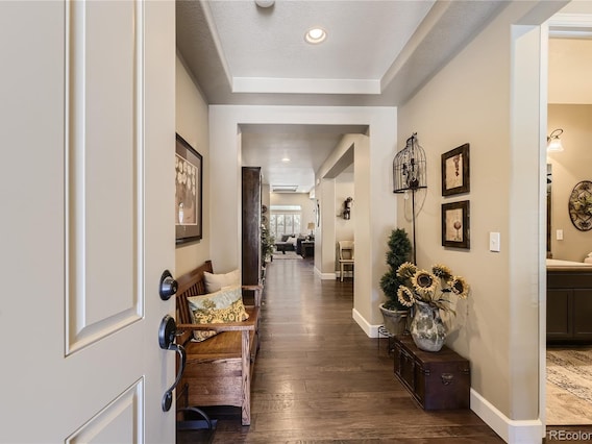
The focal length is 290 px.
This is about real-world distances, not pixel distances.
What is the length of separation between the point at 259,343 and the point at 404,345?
1489 mm

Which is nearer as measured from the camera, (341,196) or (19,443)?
(19,443)

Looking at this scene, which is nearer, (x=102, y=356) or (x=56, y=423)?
(x=56, y=423)

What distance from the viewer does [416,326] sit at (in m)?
2.25

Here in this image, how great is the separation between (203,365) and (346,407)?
1.05 m

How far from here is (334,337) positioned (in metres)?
3.37

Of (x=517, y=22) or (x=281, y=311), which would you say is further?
(x=281, y=311)

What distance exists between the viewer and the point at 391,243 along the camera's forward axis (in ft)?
9.78

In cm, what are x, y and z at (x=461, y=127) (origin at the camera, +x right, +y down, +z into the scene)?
(121, -69, 221)

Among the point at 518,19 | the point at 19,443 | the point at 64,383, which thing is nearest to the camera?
the point at 19,443

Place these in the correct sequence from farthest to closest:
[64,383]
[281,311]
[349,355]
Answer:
[281,311], [349,355], [64,383]

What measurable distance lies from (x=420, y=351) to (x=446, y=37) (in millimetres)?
2270

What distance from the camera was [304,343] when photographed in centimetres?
318

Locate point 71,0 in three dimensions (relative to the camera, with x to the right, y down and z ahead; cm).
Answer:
(-41, -40, 52)

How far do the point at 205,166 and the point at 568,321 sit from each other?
396cm

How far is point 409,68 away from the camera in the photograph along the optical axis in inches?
98.3

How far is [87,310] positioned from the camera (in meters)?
0.55

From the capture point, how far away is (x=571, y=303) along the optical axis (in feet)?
9.86

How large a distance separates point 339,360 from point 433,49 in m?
2.73

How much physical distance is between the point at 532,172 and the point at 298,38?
1838 mm

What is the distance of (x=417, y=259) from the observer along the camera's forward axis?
2903mm

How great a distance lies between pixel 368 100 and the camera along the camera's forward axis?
3127mm

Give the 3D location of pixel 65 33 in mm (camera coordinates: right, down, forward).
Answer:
(-409, -333, 500)
